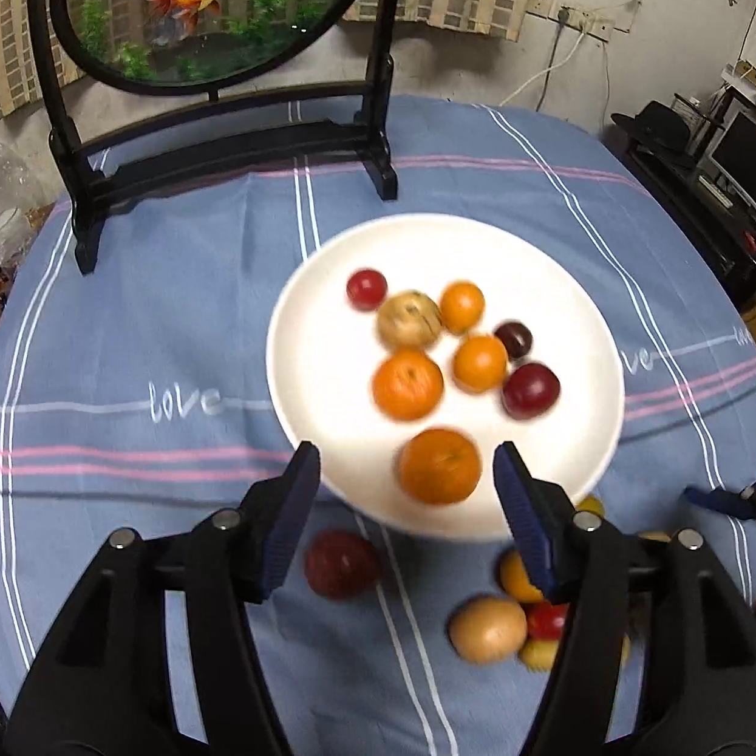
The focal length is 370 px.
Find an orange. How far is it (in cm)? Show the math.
Pixel: (439, 466)
Edges: (394, 466), (483, 466)
Size in the image = 483 - 394 = 89 px
True size ~ 5.0 cm
Depth = focal length * true size / size in the image = 370 * 5.0 / 89 = 20.8 cm
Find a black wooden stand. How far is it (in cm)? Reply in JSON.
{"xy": [223, 143], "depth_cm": 31.3}
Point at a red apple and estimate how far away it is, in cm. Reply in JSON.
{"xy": [340, 563], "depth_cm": 16.5}
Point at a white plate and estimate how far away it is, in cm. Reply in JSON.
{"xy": [314, 343], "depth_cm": 25.0}
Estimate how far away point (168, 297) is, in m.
0.265
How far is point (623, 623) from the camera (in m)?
0.043
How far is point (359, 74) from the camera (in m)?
0.809
